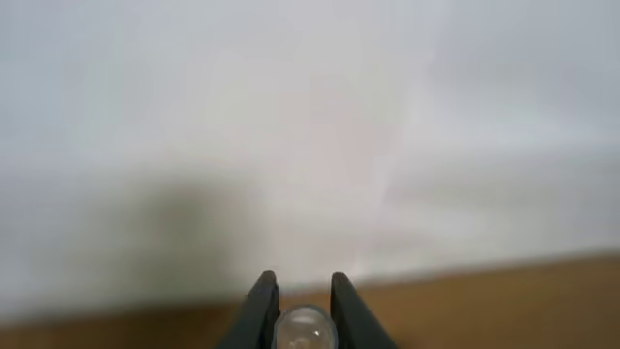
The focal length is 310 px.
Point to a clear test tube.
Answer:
(305, 328)

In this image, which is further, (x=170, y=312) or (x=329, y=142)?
(x=170, y=312)

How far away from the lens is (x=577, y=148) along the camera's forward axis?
0.33 m

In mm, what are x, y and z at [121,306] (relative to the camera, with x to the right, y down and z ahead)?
(-200, 144, 340)

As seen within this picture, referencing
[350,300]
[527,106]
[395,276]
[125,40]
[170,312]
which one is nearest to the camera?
[350,300]

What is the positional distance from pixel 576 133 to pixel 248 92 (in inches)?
12.96

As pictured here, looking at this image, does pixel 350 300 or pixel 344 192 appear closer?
pixel 350 300

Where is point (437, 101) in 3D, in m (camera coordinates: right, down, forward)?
(0.111, -0.062, 0.259)

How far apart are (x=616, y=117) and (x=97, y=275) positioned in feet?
1.87

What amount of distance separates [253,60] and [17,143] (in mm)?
187

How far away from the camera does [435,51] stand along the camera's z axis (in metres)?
0.23

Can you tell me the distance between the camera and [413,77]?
0.24 m

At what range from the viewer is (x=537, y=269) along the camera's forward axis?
41.8cm

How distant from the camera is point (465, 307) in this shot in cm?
37.2

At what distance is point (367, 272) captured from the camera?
39.7 centimetres

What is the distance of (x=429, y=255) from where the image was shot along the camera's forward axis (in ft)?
1.38

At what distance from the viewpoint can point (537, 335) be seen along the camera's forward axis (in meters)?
0.35
